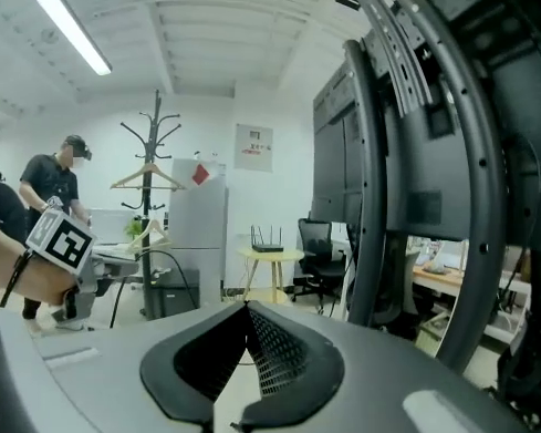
Q: Is point (x=214, y=166) nearer the camera than point (x=304, y=71), or is it the reverse? Answer in JSON.
A: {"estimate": "point (x=214, y=166)"}
Q: Is point (x=266, y=160) nearer the camera than point (x=374, y=245), or is it the reverse? Answer in JSON.
A: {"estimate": "point (x=374, y=245)"}
Q: I need to know if point (x=264, y=166) is closer than 3 m to the camera. Answer in JSON.
A: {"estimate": true}
Q: How much distance separates the camera from point (x=195, y=136)? I need it in m. Roughly is fine. Answer in JSON.
A: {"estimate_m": 1.9}
Q: what is distance of point (x=279, y=166) to the camera
I need it in m. Roughly is fine. Answer in JSON.
A: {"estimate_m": 2.1}
Q: What distance separates point (x=264, y=166) from point (x=279, y=166)? I need it in m. Roughly is fine. Answer in JSON.
A: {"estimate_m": 0.2}
Q: How far off is point (x=214, y=166) from point (x=266, y=160)? I need it in m. Roughly is fine. Answer in JSON.
A: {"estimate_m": 0.7}
